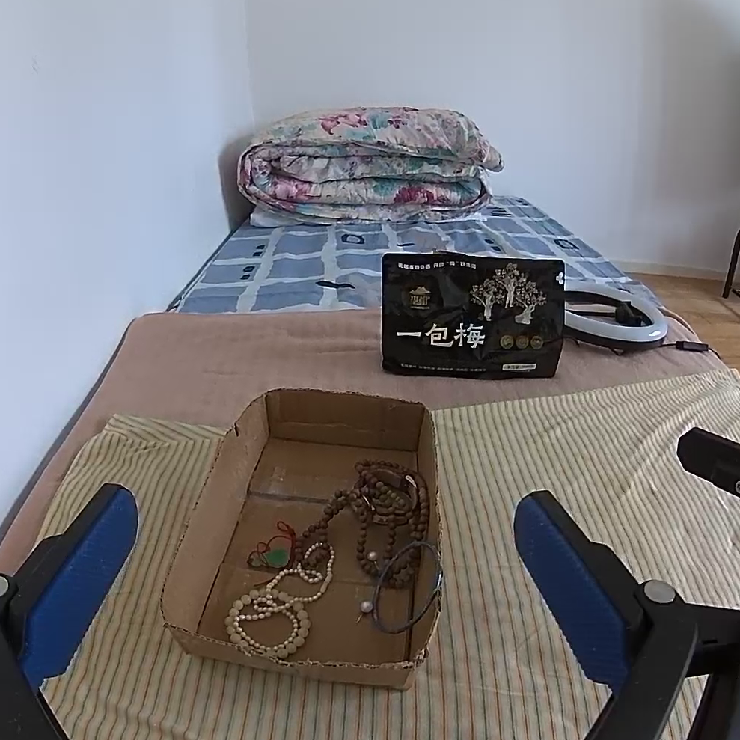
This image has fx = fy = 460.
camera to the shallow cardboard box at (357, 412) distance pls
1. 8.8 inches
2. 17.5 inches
2
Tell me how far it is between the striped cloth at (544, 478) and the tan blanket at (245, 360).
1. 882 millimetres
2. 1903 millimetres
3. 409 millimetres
3
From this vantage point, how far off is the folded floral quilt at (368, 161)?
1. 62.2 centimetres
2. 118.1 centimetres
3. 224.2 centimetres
2
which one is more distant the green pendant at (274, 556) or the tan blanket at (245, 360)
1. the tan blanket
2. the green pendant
1
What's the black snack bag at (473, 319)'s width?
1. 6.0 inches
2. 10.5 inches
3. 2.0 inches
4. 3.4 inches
1
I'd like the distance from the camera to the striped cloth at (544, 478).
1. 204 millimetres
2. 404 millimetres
2
